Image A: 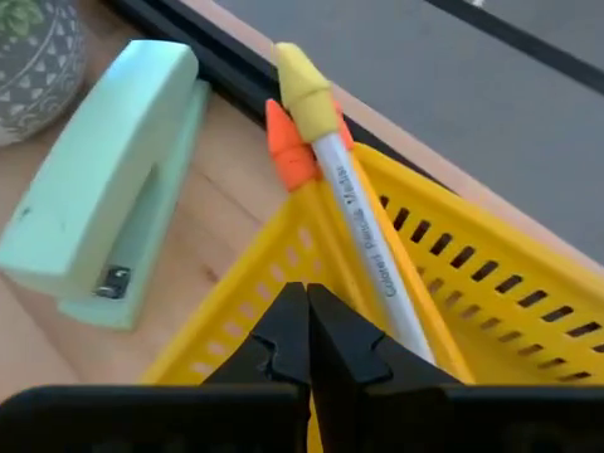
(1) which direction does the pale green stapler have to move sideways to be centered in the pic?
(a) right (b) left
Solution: (a)
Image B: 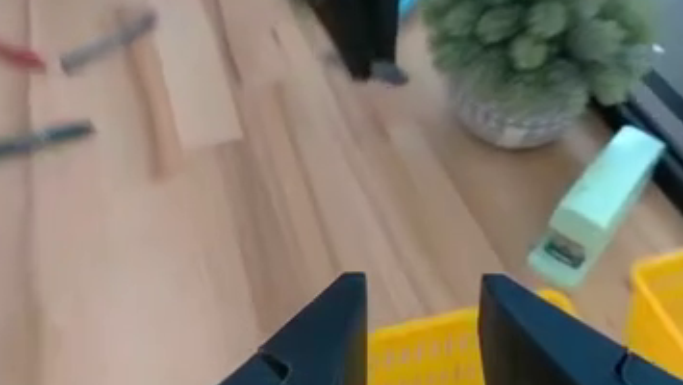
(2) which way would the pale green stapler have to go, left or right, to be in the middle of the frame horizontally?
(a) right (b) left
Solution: (b)
